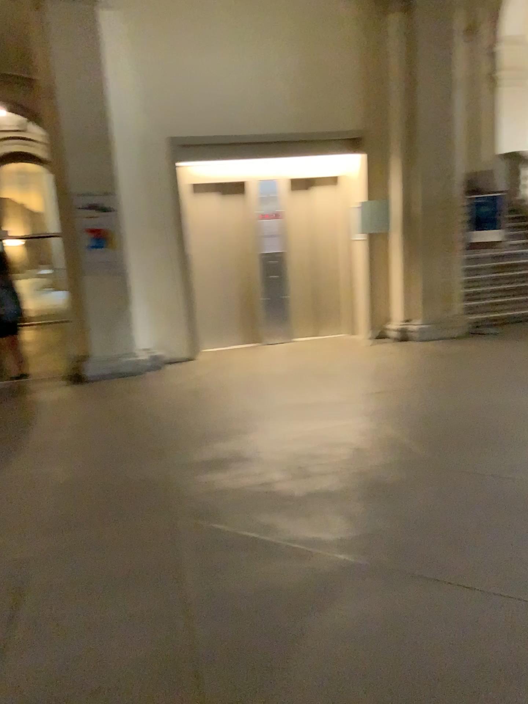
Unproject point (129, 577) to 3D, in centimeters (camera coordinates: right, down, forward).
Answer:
(-62, 108, 271)

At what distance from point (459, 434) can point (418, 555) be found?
1645mm

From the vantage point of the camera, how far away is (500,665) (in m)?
2.06

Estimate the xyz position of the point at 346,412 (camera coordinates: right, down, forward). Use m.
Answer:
(0.70, 0.57, 4.89)

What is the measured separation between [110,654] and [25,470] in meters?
2.13

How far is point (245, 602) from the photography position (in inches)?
97.6

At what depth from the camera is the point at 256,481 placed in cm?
369

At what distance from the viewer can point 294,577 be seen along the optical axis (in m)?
2.63

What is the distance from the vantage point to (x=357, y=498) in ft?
11.0

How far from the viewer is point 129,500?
3512 millimetres

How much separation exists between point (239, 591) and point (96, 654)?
632mm

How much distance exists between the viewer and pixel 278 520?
3.17 meters

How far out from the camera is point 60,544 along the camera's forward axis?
3047mm

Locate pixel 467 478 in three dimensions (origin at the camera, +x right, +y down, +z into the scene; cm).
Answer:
(122, 80, 348)

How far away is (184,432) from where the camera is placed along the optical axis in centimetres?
468

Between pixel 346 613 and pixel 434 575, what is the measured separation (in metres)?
0.48
